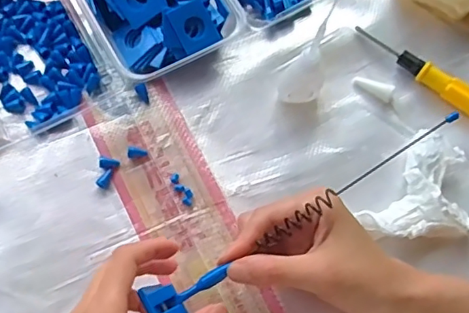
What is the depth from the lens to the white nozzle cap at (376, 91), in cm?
44.1
